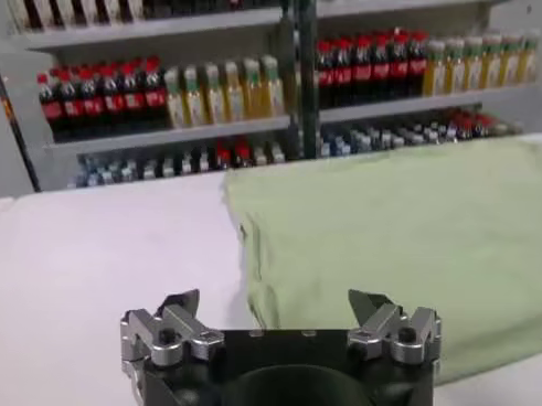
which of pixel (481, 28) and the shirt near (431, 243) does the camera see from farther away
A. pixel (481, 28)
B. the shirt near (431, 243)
A.
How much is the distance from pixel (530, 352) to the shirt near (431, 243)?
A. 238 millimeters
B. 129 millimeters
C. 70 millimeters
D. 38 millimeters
B.
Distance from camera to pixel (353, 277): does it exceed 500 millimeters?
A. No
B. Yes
A.
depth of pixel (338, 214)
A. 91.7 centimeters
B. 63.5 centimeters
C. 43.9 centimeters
C.
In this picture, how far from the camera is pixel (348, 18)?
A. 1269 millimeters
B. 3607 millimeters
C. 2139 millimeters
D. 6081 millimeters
A.
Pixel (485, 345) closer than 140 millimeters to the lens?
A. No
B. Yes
A.
